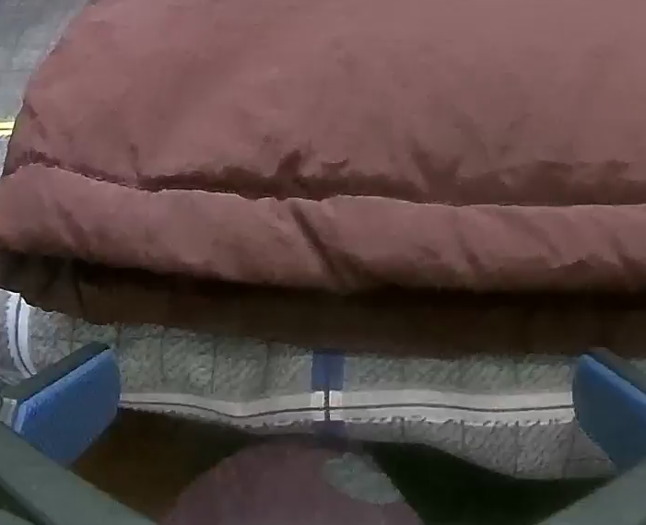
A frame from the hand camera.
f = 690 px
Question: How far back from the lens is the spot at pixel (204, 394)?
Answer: The camera is 0.187 m from the spot at pixel (204, 394).

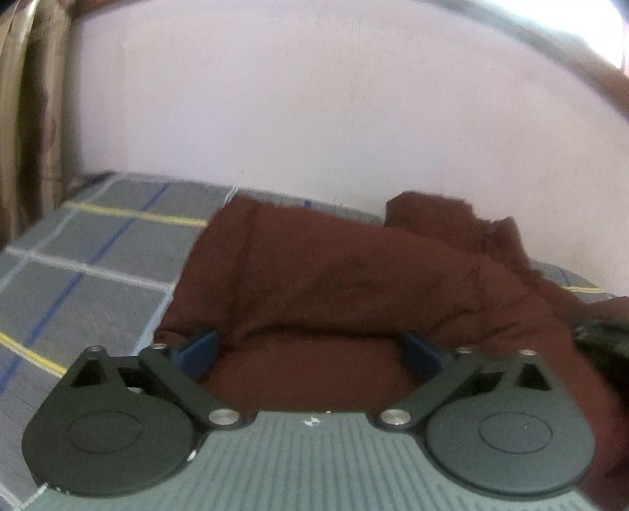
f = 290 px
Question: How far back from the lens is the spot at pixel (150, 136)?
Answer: The camera is 0.379 m from the spot at pixel (150, 136).

